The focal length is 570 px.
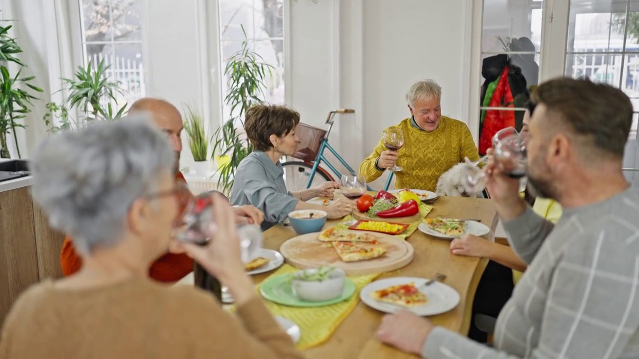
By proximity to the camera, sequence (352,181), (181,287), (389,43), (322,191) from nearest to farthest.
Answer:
(181,287), (352,181), (322,191), (389,43)

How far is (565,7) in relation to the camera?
13.8ft

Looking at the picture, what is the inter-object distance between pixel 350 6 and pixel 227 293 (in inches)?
135

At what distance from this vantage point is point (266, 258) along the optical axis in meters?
1.88

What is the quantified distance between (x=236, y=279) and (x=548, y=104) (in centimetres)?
79

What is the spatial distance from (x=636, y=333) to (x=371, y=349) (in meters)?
0.56

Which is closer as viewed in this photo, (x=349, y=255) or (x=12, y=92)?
(x=349, y=255)

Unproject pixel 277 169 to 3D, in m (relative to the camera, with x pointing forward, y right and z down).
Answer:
(2.73, -0.20, -0.05)

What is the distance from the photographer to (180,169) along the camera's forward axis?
511 cm

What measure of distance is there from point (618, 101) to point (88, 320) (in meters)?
1.13

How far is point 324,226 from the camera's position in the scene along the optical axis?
7.77ft

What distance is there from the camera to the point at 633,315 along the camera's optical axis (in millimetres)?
1147

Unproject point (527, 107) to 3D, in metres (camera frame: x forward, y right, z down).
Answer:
(2.23, 0.81, -0.28)

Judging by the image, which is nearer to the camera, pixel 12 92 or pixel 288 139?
pixel 288 139

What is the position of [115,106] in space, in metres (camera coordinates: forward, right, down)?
(5.43, -1.94, -0.70)

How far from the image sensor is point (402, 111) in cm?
461

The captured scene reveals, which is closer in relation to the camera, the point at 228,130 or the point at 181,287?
the point at 181,287

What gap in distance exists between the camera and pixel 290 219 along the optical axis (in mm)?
2236

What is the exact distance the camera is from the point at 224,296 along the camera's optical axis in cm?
155

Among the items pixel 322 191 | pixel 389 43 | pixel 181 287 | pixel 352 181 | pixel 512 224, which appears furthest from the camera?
pixel 389 43

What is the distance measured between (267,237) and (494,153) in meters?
0.95

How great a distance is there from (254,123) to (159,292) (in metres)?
1.87

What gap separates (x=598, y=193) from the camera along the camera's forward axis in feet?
4.11
